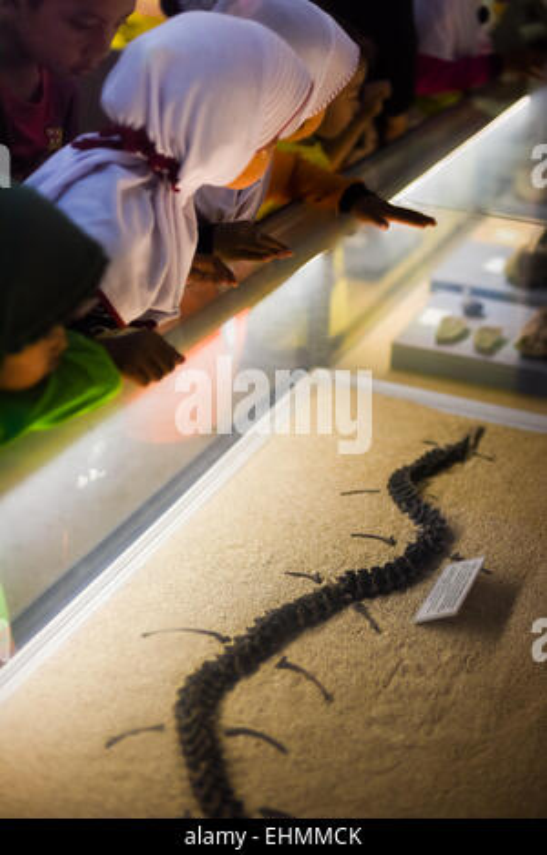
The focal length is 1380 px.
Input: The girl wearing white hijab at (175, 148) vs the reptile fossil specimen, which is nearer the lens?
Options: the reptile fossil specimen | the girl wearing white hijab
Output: the girl wearing white hijab
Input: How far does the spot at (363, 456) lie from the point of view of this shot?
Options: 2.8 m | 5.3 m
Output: 2.8 m
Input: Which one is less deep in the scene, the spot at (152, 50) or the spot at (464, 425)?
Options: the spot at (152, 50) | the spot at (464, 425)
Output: the spot at (152, 50)
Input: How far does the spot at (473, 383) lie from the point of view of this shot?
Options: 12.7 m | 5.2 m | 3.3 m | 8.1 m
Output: 3.3 m
